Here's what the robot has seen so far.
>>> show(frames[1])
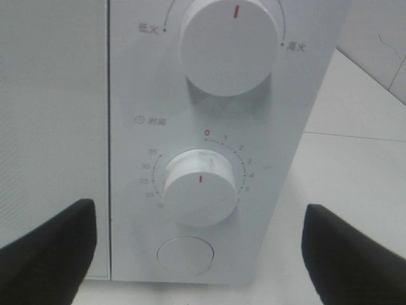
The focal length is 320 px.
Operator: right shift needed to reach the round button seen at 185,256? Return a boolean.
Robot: False
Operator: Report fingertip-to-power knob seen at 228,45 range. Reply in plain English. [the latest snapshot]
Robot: My estimate: 6.7 cm.
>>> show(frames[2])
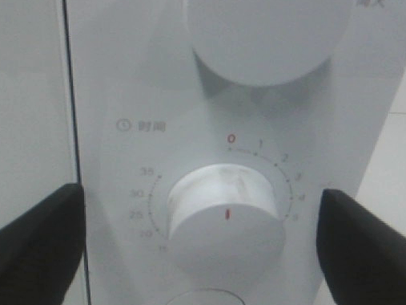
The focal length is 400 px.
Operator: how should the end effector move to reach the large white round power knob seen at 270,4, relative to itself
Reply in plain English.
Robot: 1.3 cm to the right, 6.3 cm up and 1.5 cm back, relative to the hand.
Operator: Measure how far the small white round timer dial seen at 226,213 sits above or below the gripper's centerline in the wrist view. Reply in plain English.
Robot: 0.4 cm up relative to the gripper axis.
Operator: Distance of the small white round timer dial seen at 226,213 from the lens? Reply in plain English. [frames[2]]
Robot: It's 11.4 cm away.
